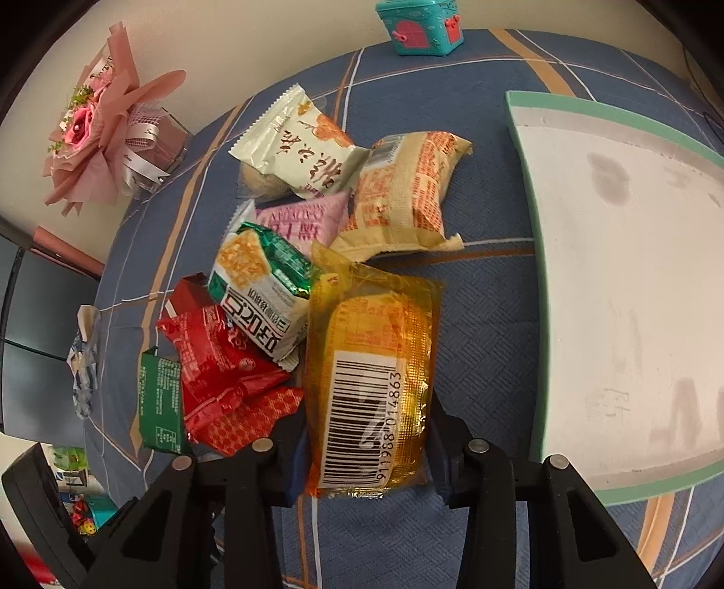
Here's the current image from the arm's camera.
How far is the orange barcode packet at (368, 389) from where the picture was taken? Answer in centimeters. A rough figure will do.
9 cm.
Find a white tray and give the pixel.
(521, 103)
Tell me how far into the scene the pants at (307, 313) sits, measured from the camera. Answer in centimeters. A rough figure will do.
I can't tell, because I don't see any pants.
